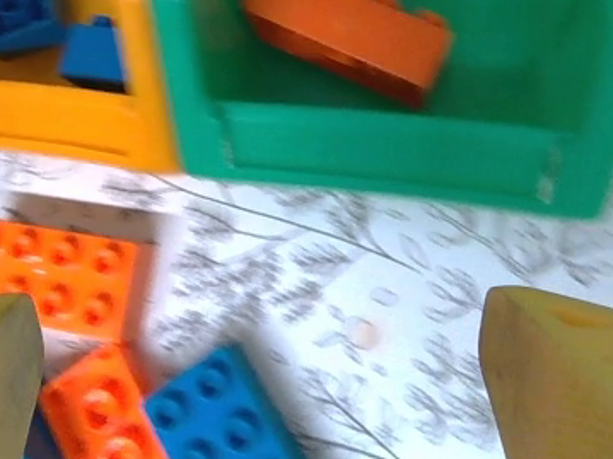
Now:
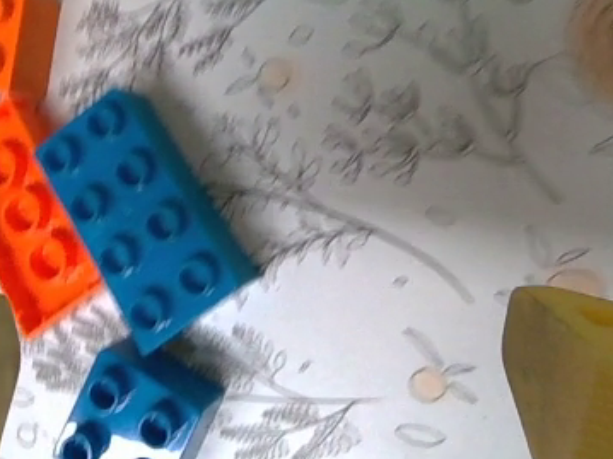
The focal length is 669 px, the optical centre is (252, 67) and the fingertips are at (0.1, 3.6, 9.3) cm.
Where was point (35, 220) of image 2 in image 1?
out of view
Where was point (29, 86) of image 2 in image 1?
[130, 326]
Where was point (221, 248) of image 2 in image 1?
out of view
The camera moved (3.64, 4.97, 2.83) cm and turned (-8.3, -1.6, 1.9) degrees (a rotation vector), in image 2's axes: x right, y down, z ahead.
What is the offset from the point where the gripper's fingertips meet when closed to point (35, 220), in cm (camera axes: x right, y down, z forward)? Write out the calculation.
Same point in image 1: out of view, so can't triangulate
Estimated depth ≈ 19.1 cm
Right of the camera = (x - centre x) * depth / focal length = (35 - 252) * 19.1 / 669 = -6.2 cm
Down from the camera = (y - centre y) * depth / focal length = (220 - 67) * 19.1 / 669 = 4.4 cm
From the fingertips = (right, down, depth) - fingertips = (-6.2, 4.4, 19.1) - (0.1, 3.6, 9.3) = (-6.3, 0.8, 9.8) cm
Would the fingertips close on that exact spot? no
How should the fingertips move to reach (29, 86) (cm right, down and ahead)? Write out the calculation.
Same point in image 1: (130, 326)
Lens distortion: small
With the camera's turn undone = (130, 326) rotated by (8.3, 1.6, -1.9) degrees = (161, 222)
Shift in y = 222 - 86 = 136 px
Pixels from centre = 222 - 67 = 155 px
Depth = (focal length * move down - pixels from centre * move ahead) / shift = (669 * 4.97 - 155 * 2.83) / 136 = (3324.93 - 438.65) / 136 = 2886.28 / 136 = 21.2 cm
Right of the camera = (x - centre x) * depth / focal length = (29 - 252) * 21.2 / 669 = -7.1 cm
Down from the camera = (y - centre y) * depth / focal length = (86 - 67) * 21.2 / 669 = 0.6 cm
From the fingertips = (right, down, depth) - fingertips = (-7.1, 0.6, 21.2) - (0.1, 3.6, 9.3) = (-7.2, -3.0, 11.9) cm
Would the fingertips close on that exact spot? no
